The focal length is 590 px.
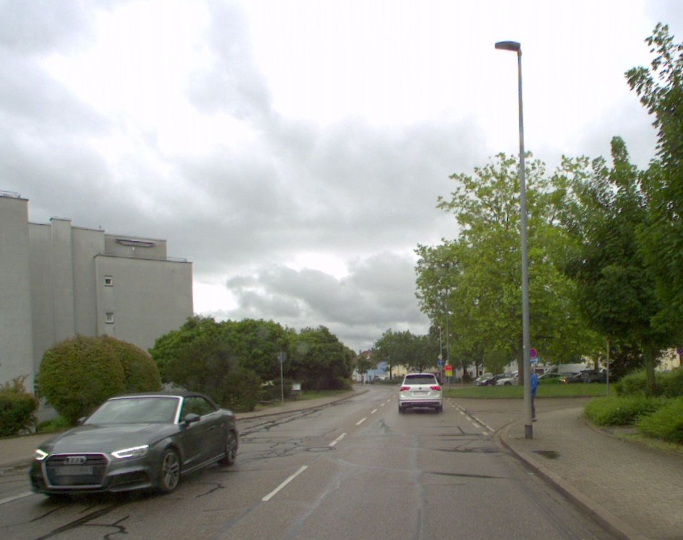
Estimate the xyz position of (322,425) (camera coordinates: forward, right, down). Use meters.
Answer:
(18.47, -0.57, 4.90)

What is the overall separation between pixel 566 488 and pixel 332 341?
45395mm

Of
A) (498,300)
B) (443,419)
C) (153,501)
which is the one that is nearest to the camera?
(153,501)

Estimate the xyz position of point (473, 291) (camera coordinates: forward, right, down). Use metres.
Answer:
(39.55, 8.93, 1.47)

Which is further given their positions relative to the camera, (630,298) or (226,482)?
(630,298)

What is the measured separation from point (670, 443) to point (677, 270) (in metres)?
3.00

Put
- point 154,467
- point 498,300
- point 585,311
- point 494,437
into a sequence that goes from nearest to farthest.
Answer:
point 154,467
point 494,437
point 585,311
point 498,300

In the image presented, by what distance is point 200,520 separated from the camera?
6.19 m

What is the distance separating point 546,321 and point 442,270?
36.4 feet

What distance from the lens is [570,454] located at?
9.84 meters

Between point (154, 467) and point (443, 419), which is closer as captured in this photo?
point (154, 467)

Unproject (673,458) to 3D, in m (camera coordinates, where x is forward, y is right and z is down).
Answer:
(8.39, 5.14, 2.84)

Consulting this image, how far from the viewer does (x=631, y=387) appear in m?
17.5

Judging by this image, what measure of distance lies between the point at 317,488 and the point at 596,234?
13235 mm

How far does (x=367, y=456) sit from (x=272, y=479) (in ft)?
8.96

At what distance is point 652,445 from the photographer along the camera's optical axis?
974 cm

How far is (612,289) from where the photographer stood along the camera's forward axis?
1618cm

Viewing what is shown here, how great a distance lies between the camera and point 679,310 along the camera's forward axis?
10580 mm

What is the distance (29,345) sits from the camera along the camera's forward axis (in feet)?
101

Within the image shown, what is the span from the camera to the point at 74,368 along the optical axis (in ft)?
71.2

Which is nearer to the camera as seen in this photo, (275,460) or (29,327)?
(275,460)

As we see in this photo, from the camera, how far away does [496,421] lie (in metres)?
17.9

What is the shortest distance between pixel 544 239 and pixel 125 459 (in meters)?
15.1
